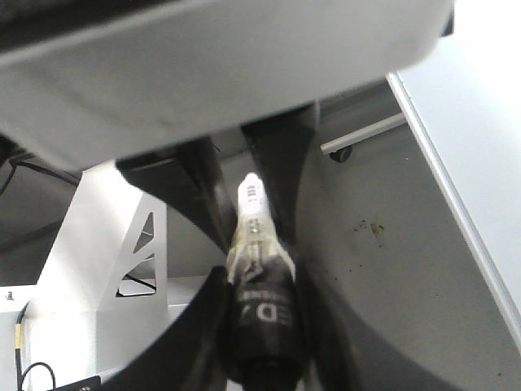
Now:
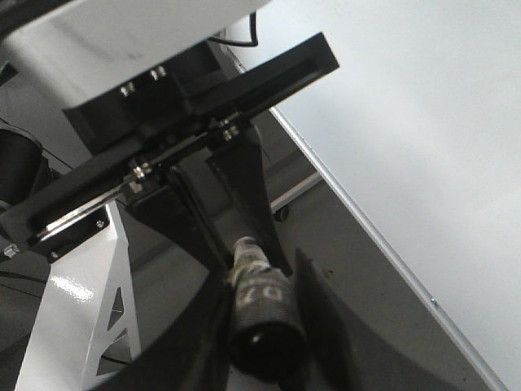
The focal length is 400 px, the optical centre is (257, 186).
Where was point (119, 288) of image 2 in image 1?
[151, 213]
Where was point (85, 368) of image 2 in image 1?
[106, 286]
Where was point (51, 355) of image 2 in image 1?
[74, 264]
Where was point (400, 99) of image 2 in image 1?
out of view
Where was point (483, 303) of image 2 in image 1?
out of view
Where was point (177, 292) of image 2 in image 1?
hidden
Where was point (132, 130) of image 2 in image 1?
hidden
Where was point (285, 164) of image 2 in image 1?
[362, 98]
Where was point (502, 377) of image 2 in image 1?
out of view
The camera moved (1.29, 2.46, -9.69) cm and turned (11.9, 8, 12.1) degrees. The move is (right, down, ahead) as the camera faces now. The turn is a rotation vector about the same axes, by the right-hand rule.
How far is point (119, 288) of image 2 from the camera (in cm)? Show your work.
Match in image 1: (151, 213)
Lens distortion: small
With the camera's turn undone = (151, 213) rotated by (-11.9, -8, -12.1) degrees = (101, 332)
Parallax in y = 332 - 288 = 44 px
Pixels from centre = 332 - 186 = 146 px
Depth = (focal length · move down - pixels from centre · move ahead) / parallax = (400 · 2.46 - 146 · (-9.69)) / 44 = (984 - (-1414.74)) / 44 = 2398.74 / 44 = 54.5 cm
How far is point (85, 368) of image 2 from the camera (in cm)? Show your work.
Match in image 1: (106, 286)
Lens distortion: small
With the camera's turn undone = (106, 286) rotated by (-11.9, -8, -12.1) degrees = (59, 432)
Parallax in y = 432 - 368 = 64 px
Pixels from centre = 432 - 186 = 246 px
Depth = (focal length · move down - pixels from centre · move ahead) / parallax = (400 · 2.46 - 246 · (-9.69)) / 64 = (984 - (-2383.74)) / 64 = 3367.74 / 64 = 52.6 cm
